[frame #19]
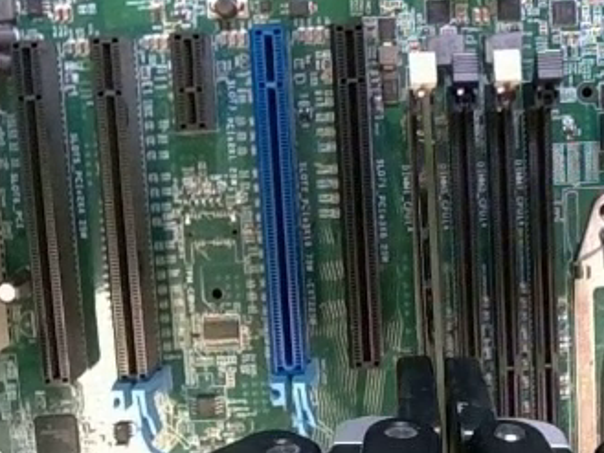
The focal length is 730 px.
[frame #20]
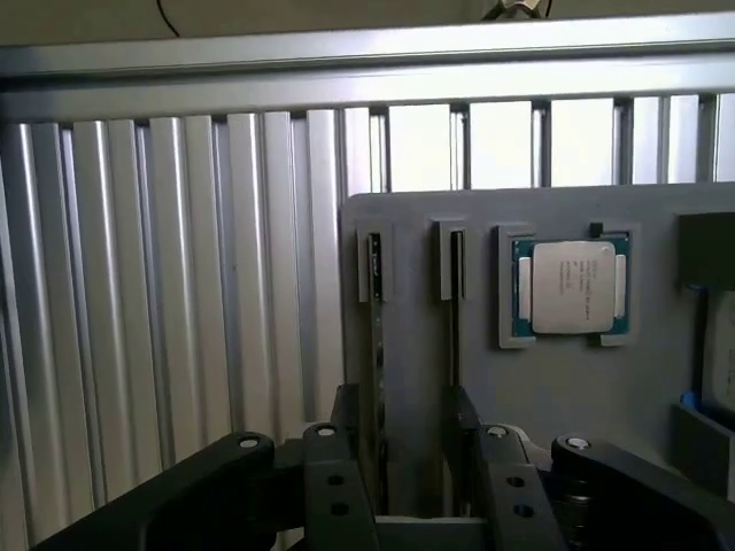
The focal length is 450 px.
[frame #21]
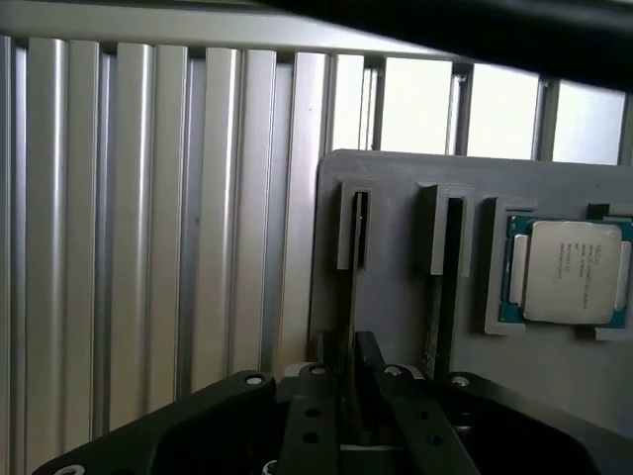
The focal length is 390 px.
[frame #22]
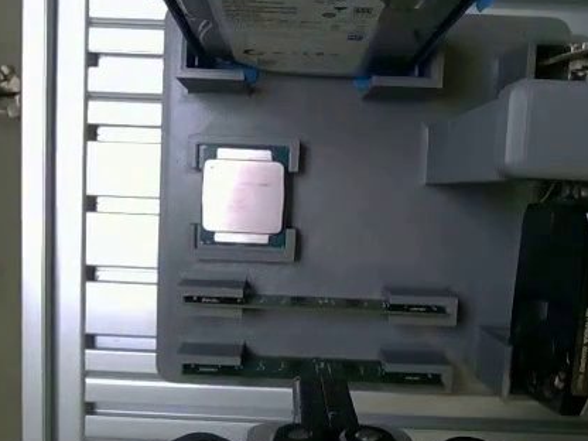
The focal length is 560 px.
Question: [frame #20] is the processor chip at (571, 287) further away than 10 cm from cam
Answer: yep

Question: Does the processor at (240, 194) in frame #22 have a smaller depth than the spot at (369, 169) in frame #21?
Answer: nope

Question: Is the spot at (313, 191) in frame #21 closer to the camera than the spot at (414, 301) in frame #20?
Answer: yep

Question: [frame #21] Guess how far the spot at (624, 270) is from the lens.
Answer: 16.1 cm

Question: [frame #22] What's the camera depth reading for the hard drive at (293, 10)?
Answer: 20.0 cm

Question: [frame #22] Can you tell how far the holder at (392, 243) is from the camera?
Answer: 30.5 cm

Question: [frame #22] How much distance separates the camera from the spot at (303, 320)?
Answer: 30.7 cm

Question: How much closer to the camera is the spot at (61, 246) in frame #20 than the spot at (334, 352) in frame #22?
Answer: 7.1 cm

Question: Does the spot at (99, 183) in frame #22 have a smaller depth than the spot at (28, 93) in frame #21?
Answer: nope

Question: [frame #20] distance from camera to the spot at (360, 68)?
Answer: 22.4 cm

